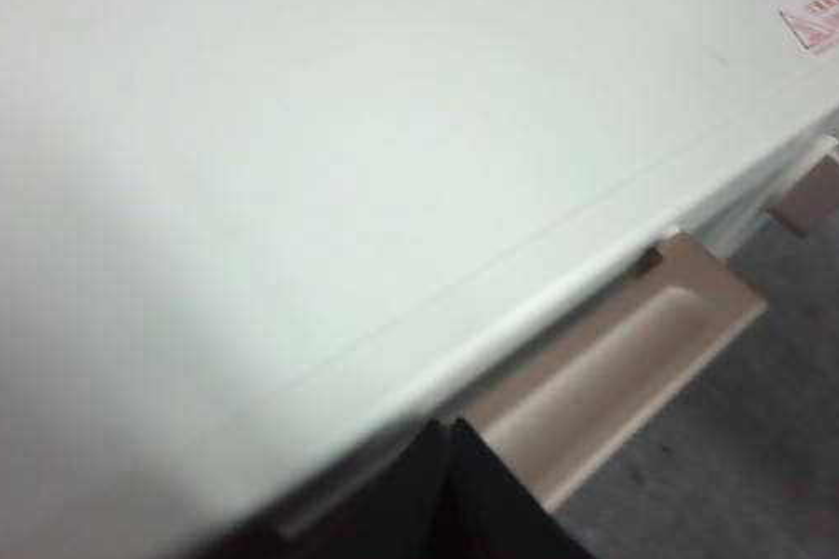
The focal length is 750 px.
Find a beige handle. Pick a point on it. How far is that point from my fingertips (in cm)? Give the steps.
Where the fingertips would meet: pixel (454, 440), depth ≈ 12.3 cm
Beige handle: pixel (620, 366), depth ≈ 15.2 cm
Ahead = object depth - fingertip depth = 15.2 - 12.3 = 2.9 cm
Right of the fingertips ≈ 3.3 cm
Down from the fingertips ≈ -0.8 cm
Total distance = √(ahead² + right² + down²) = √(2.9² + 3.3² + (-0.8)²) = 4.5 cm
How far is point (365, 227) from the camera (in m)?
0.138
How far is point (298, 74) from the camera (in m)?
0.157
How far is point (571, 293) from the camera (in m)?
0.147
